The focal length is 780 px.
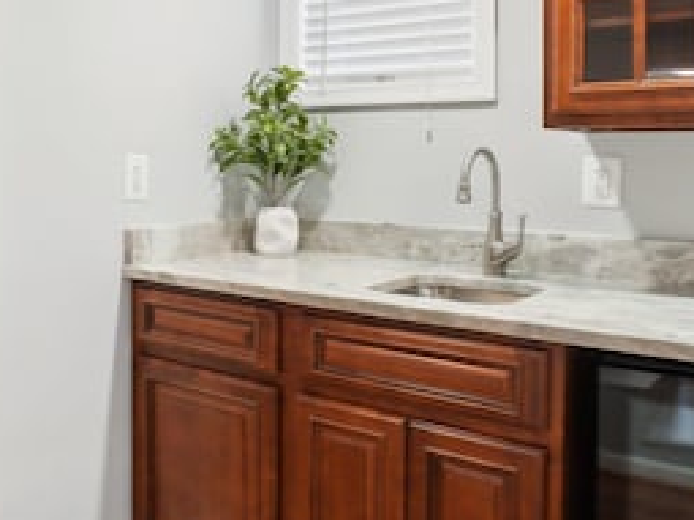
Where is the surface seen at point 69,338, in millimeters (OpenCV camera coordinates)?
(-791, 225, 2153)

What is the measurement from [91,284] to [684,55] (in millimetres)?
1612

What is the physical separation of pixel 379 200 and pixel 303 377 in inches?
33.8

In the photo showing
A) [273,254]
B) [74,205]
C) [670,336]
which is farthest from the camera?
[273,254]

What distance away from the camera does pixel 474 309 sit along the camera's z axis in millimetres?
1854

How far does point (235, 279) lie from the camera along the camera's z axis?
2.16 meters

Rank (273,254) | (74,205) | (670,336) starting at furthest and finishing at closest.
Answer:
(273,254)
(74,205)
(670,336)

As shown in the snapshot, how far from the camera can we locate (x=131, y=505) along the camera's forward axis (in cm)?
243

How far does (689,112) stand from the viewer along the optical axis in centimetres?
188

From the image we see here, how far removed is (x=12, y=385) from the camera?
1.99 meters

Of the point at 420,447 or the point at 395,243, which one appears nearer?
the point at 420,447

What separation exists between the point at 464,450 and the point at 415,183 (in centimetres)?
103

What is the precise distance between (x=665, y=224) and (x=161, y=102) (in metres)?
1.47

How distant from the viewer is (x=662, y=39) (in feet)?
6.25

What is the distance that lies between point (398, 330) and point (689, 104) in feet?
2.68

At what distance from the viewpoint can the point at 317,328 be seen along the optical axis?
204 cm

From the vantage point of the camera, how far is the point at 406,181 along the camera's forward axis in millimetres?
2687

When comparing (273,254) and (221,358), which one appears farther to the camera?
(273,254)

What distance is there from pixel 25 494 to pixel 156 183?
3.17 feet

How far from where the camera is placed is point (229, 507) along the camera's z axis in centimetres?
225

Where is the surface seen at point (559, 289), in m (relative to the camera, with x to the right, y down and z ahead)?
(0.54, 0.07, 2.25)

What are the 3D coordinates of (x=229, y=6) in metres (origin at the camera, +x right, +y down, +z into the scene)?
(-0.41, -0.89, 2.65)

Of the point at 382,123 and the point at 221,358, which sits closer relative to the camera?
the point at 221,358
